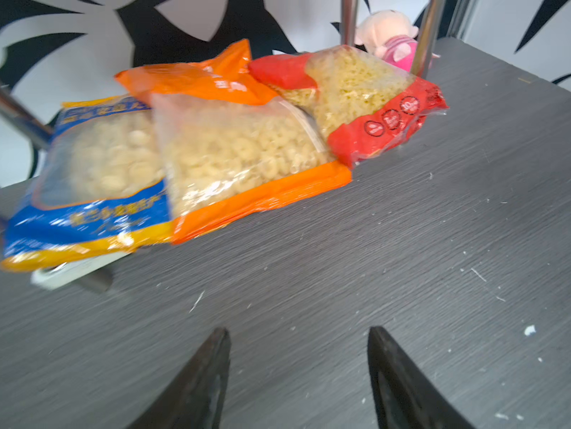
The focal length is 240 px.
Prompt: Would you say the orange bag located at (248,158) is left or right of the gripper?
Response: Left.

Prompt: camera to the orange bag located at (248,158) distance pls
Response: 224 mm.

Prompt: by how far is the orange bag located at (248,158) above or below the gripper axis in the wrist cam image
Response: Up: 24 mm.

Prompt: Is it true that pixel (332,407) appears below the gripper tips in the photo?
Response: Yes.

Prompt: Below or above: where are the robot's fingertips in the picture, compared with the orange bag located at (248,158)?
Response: Below.

